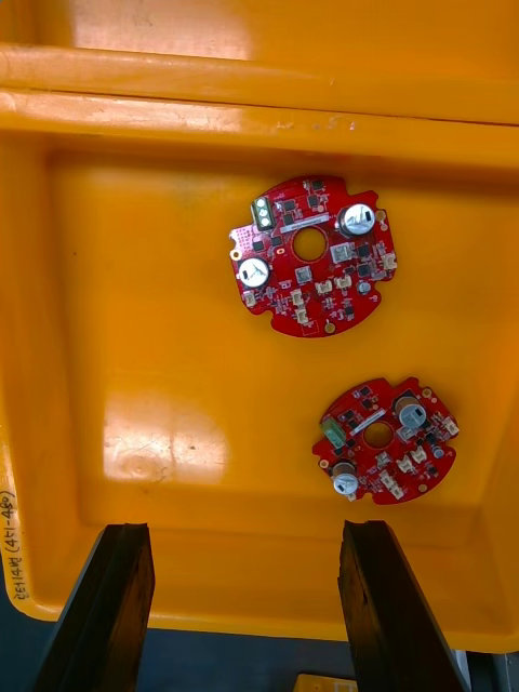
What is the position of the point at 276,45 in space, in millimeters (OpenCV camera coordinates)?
(14, -148, 215)

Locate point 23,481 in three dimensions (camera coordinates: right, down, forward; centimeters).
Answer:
(-13.1, 8.4, 24.3)

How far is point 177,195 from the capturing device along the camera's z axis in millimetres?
242

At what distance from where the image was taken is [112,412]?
291 mm

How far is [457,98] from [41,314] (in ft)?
0.758

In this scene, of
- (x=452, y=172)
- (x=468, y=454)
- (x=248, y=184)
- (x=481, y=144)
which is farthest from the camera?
(x=468, y=454)

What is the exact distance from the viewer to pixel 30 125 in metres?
0.172

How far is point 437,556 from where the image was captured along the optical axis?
31.9cm

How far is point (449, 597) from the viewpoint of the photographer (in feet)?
0.945

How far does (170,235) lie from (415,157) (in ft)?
0.454

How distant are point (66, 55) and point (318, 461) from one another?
0.269 metres

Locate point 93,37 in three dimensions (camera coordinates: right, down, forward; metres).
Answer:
(-0.080, -0.153, 0.215)

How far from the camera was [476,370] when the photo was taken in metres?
0.274

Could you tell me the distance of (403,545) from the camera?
0.325 m

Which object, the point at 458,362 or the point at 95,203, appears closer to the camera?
the point at 95,203

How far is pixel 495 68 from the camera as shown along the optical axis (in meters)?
0.216

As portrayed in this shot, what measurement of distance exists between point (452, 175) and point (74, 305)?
0.229 meters

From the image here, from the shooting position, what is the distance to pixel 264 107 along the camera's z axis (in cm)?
16.8

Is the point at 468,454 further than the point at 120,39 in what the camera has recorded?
Yes

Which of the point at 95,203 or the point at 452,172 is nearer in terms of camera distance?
the point at 452,172

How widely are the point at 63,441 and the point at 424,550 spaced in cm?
28.0

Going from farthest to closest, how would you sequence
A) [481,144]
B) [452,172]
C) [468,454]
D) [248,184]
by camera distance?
[468,454] → [248,184] → [452,172] → [481,144]

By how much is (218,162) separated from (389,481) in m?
0.229
